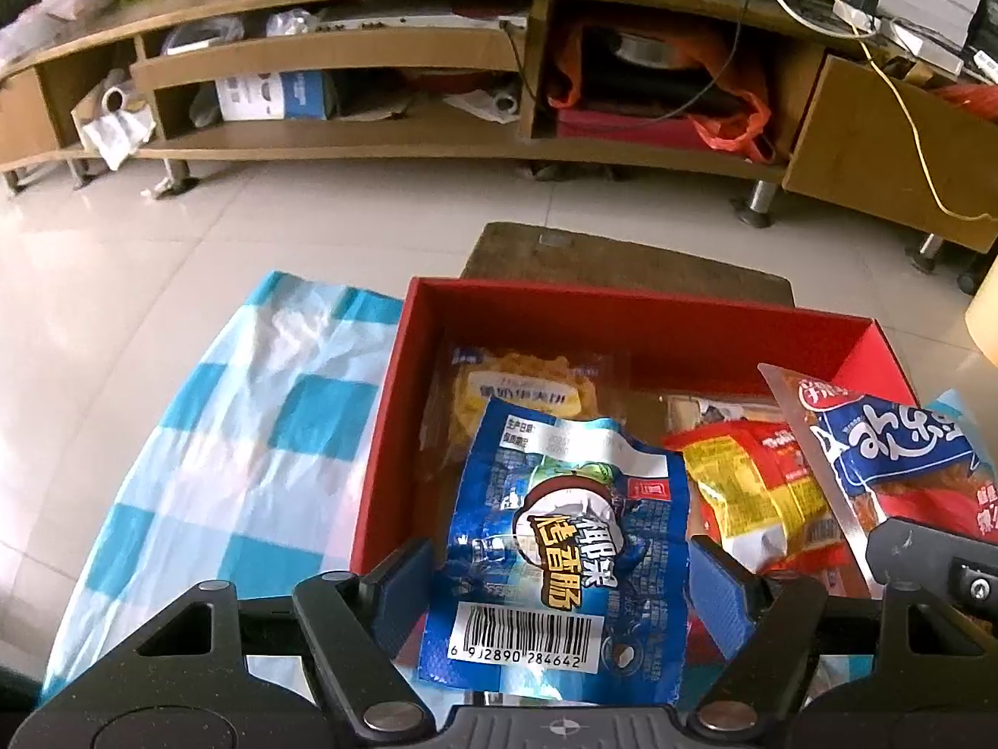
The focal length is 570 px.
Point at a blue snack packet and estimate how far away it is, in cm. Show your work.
Position in the image: (558, 585)
Edges: (448, 538), (686, 580)
Size in the image = sqrt((686 - 448)^2 + (580 - 538)^2) = 242 px
Real size ≈ 6.4 cm
Distance from the camera = focal length * real size / size in the image = 570 * 6.4 / 242 = 15.1 cm
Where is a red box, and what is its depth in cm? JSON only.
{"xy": [693, 345], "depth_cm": 33.0}
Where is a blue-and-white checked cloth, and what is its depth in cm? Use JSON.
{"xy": [243, 489], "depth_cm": 27.4}
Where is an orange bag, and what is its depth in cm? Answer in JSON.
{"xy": [739, 133], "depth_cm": 75.7}
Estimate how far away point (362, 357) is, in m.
0.343
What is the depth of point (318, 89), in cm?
76.4
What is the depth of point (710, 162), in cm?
80.0
